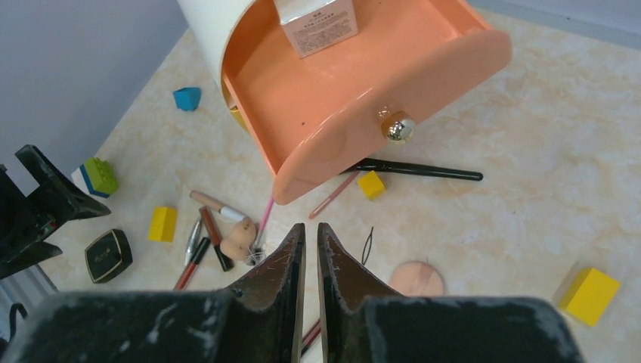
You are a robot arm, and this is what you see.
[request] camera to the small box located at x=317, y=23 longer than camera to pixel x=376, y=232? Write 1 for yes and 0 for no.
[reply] 0
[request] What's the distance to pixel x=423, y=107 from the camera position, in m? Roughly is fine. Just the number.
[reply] 0.24
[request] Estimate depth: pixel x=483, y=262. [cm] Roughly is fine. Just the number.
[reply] 36
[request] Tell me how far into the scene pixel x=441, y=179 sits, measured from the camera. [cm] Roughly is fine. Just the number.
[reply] 40
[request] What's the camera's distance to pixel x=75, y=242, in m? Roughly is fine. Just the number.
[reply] 0.55
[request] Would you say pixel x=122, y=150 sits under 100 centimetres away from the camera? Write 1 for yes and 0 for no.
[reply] 1
